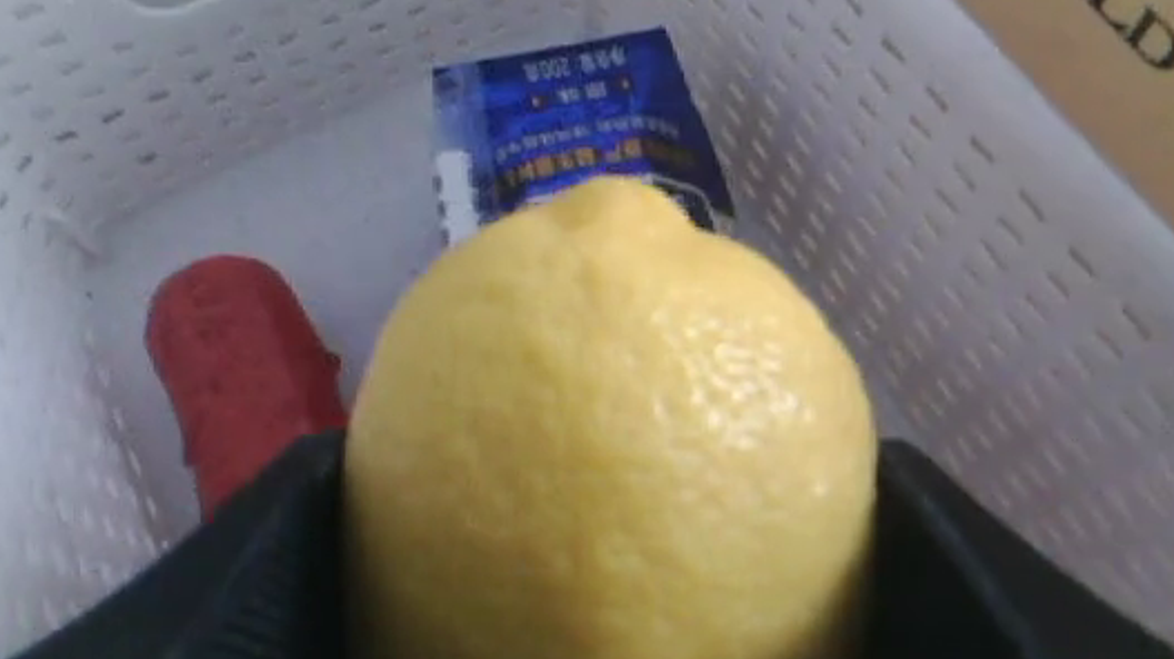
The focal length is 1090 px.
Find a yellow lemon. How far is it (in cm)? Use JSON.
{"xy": [613, 450], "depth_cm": 9.0}
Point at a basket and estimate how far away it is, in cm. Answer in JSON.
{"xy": [177, 7], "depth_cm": 20.1}
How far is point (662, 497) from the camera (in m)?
0.089
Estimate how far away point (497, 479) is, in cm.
9.1
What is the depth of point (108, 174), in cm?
21.7
